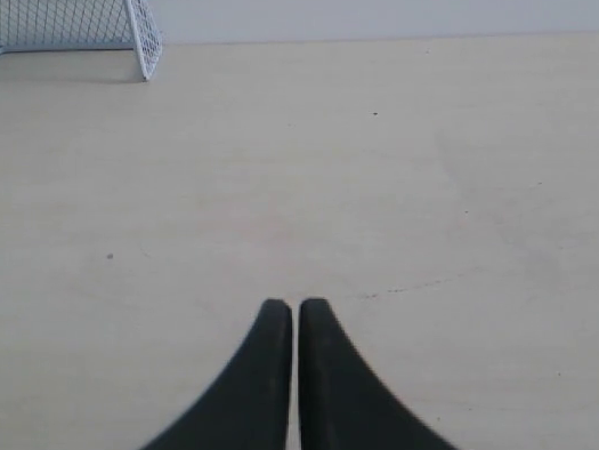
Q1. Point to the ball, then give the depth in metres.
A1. I don't see the ball anywhere in the frame.

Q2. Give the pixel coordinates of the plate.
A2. I can't see the plate here.

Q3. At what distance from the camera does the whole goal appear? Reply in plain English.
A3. Judging by eye, the whole goal is 0.612m from the camera.

